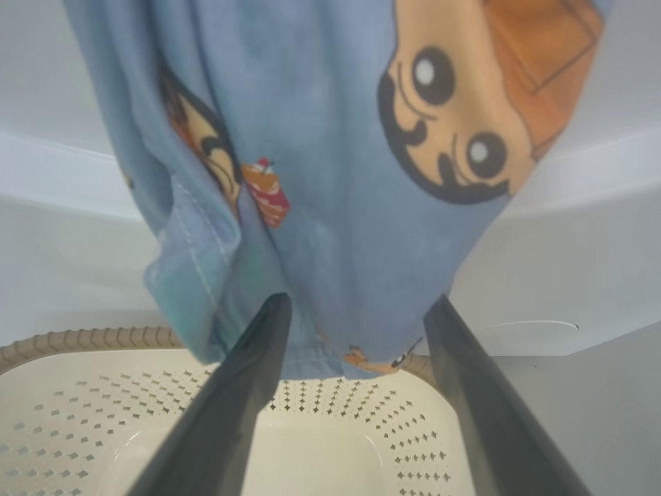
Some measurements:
### Depth check: which is nearer the camera, the point at 310,479 or the point at 25,410?
point at 25,410

### Depth check: which is nearer the camera, the point at 266,471 or the point at 69,198?
point at 69,198

### Depth check: which is nearer the camera, the point at 529,210 or the point at 354,415?
point at 529,210

